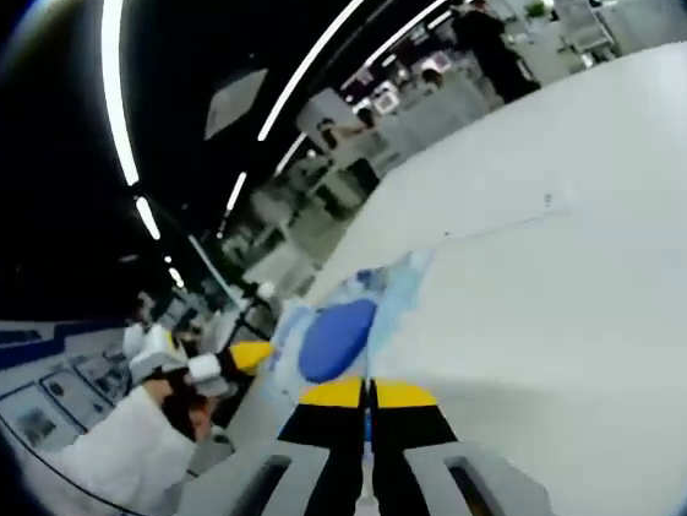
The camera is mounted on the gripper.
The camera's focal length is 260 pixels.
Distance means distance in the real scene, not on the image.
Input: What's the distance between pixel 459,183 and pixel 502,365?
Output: 17.4 in.
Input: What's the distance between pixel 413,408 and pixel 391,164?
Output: 120.2 in.
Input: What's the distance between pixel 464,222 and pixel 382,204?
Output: 18.3 in.
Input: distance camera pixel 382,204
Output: 34.1 in.
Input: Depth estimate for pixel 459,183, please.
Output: 21.0 in.
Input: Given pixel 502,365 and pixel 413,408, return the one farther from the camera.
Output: Pixel 502,365.
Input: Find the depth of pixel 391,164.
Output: 112.6 in.
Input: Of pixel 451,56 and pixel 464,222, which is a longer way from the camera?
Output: Pixel 451,56.
